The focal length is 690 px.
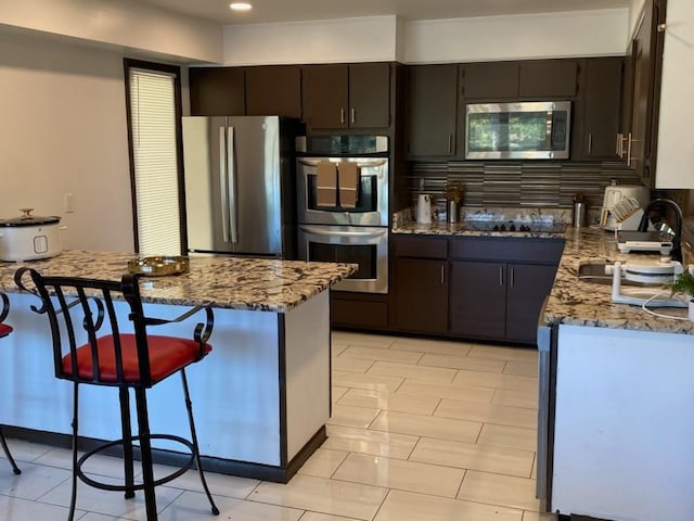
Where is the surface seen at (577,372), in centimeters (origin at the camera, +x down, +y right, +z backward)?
(40, 83, -248)

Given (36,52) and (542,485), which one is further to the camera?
(36,52)

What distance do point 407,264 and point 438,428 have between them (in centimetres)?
177

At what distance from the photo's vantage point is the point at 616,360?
7.97 feet

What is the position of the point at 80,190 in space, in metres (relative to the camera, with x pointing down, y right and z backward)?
(-0.45, -1.69, -4.38)

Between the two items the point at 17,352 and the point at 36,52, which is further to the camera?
the point at 36,52

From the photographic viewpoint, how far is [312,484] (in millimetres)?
3004

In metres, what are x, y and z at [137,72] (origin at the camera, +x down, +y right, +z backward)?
(-1.32, -1.48, -4.84)

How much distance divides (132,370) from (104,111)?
272 cm

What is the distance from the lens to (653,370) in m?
2.39

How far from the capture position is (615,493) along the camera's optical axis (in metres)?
2.51

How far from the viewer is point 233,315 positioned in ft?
9.77

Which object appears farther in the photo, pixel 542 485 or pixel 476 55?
pixel 476 55

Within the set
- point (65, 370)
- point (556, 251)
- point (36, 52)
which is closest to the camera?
point (65, 370)

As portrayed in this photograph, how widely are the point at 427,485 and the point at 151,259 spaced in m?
1.63

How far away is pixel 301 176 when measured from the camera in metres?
5.29

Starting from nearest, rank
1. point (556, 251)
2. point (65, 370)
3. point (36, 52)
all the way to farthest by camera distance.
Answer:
point (65, 370)
point (36, 52)
point (556, 251)

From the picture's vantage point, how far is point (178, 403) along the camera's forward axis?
312 cm

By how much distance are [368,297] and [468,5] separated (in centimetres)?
220

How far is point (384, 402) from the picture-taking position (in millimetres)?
3963

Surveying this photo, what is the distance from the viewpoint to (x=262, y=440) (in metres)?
3.01

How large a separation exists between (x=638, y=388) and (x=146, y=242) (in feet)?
12.1

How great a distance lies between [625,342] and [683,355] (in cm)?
19
